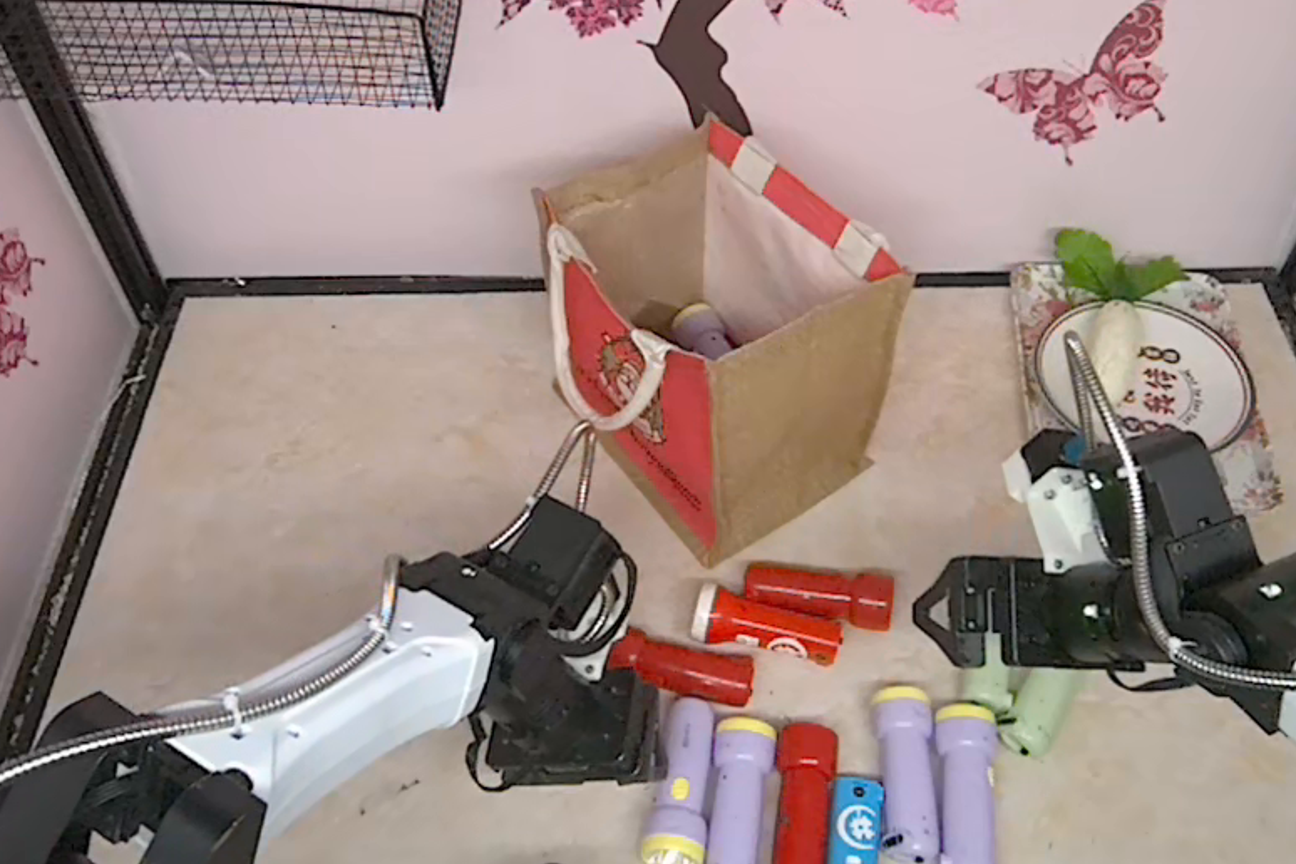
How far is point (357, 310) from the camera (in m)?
1.223
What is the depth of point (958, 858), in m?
0.843
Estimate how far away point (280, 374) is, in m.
1.160
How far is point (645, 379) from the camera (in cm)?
89.9
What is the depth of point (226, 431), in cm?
111.6
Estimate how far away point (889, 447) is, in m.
1.105
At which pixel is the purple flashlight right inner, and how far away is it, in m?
(908, 771), 0.877 m
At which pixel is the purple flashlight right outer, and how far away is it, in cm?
(970, 734), 89.0 cm
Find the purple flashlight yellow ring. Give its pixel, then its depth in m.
(742, 745), 0.884 m
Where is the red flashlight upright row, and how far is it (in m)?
(807, 756), 0.886 m
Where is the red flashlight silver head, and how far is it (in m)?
(720, 617), 0.948 m
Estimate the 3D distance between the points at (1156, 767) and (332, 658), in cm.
64.8
